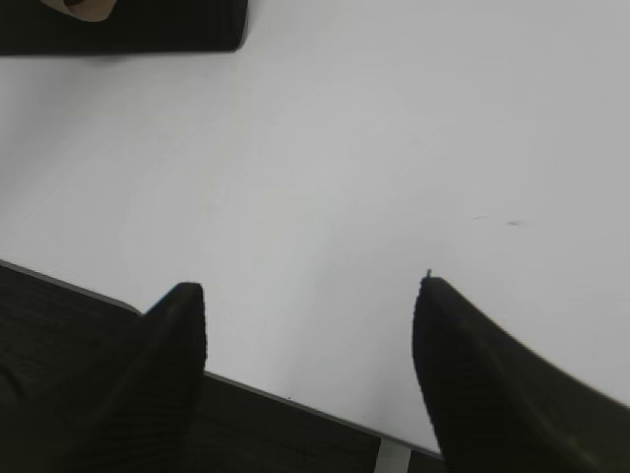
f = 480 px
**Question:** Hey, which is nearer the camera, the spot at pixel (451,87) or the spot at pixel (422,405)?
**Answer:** spot at pixel (422,405)

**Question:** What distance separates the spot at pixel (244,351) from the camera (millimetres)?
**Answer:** 312

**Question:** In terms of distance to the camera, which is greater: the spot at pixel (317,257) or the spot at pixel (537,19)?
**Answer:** spot at pixel (537,19)

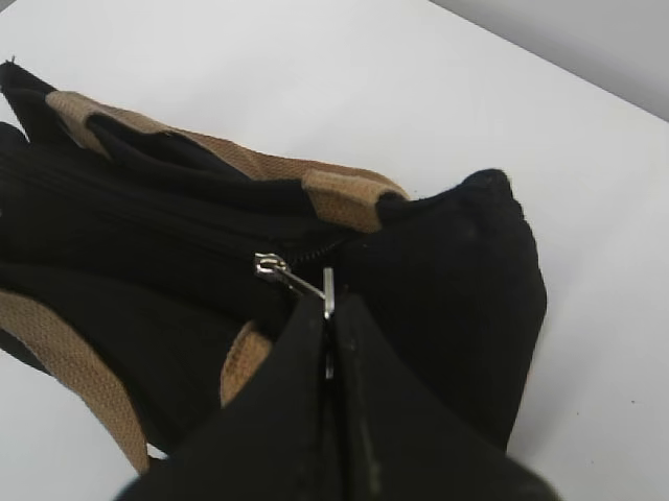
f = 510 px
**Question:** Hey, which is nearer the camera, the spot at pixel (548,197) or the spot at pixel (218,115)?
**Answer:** spot at pixel (548,197)

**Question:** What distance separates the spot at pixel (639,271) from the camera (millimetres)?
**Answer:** 289

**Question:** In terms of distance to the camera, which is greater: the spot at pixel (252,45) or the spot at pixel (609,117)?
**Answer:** spot at pixel (252,45)

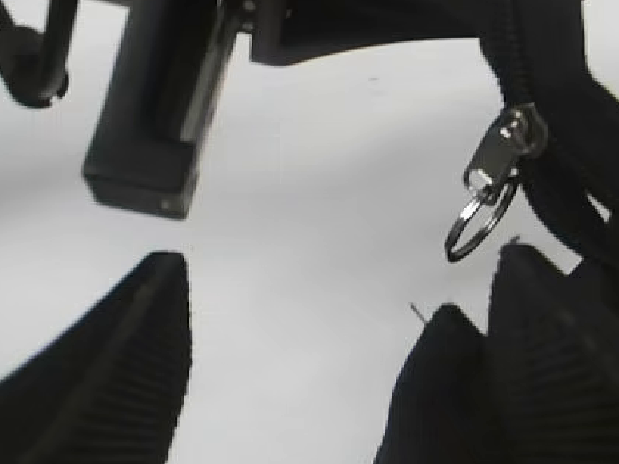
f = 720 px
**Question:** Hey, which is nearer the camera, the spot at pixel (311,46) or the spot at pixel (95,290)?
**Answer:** spot at pixel (311,46)

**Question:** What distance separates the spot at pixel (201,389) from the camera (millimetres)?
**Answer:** 357

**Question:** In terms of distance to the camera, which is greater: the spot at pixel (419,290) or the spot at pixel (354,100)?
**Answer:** spot at pixel (354,100)

